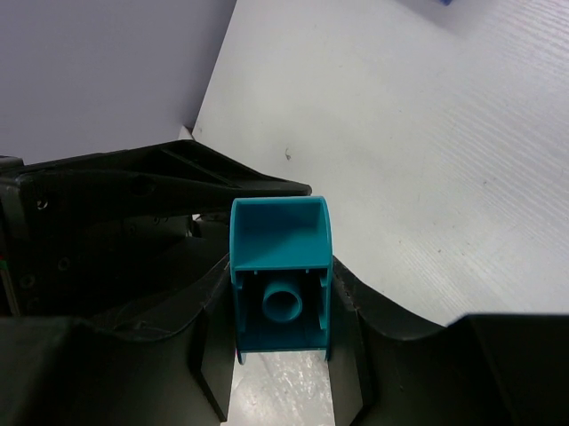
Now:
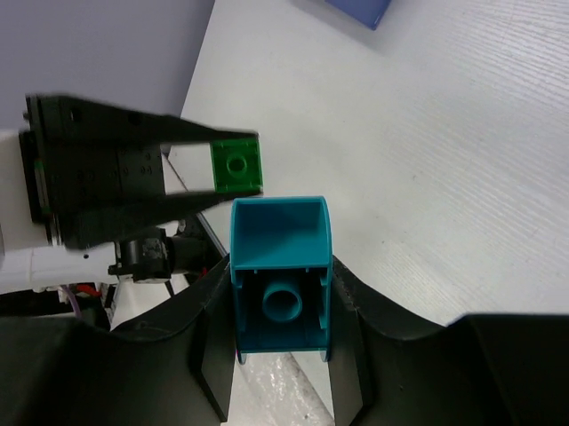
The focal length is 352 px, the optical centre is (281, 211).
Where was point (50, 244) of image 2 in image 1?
moved
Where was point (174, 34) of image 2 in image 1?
out of view
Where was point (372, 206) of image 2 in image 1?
[430, 210]
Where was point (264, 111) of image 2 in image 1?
[304, 91]
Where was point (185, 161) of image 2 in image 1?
[210, 139]
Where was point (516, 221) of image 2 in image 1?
out of view
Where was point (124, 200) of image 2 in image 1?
moved
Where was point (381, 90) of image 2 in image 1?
[451, 78]
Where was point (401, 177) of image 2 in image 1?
[468, 181]
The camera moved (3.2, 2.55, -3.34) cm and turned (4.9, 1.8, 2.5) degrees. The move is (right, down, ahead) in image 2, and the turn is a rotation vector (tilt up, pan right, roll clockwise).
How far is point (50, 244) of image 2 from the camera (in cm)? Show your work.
Match in image 1: it moved, so can't triangulate
Depth ≈ 18.9 cm
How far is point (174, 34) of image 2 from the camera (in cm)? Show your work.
Match in image 1: out of view, so can't triangulate
Depth ≈ 64.1 cm
